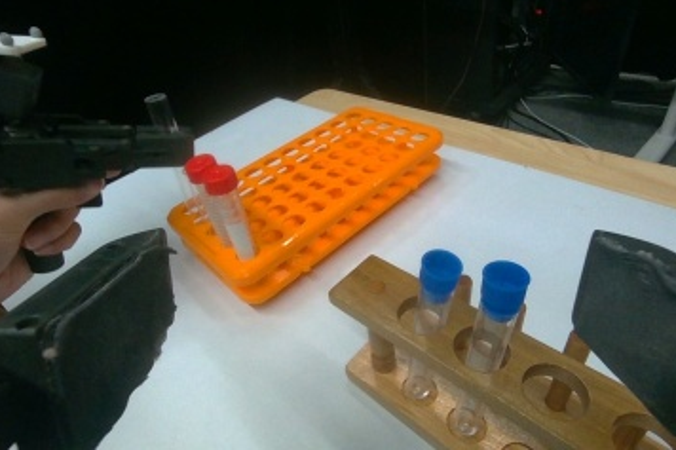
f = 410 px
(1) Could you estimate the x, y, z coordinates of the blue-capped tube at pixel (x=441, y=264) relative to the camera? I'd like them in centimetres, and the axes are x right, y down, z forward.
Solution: (4.5, 1.7, 16.5)
